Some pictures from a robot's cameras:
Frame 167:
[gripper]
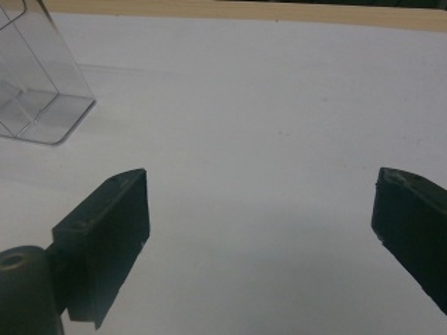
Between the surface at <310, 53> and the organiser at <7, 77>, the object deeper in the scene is the surface at <310, 53>.
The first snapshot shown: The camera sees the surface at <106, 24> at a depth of 36.8 cm.
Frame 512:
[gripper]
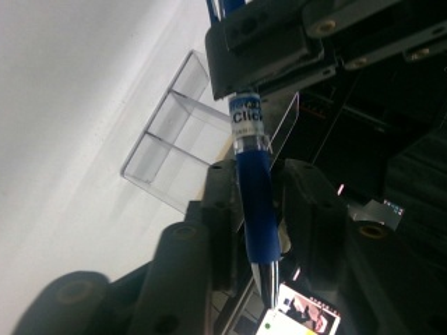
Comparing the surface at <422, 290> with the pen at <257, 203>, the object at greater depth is the pen at <257, 203>.
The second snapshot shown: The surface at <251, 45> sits 9.4 cm from the camera.
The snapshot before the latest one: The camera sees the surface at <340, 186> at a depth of 18.8 cm.
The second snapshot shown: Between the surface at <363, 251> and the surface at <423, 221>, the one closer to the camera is the surface at <363, 251>.
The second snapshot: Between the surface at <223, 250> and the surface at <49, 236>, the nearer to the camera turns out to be the surface at <223, 250>.
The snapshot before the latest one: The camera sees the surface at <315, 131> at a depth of 21.9 cm.
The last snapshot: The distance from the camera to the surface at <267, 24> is 8.7 cm.
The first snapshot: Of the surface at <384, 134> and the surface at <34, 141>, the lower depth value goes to the surface at <384, 134>.
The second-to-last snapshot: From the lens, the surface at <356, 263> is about 15.8 cm away.
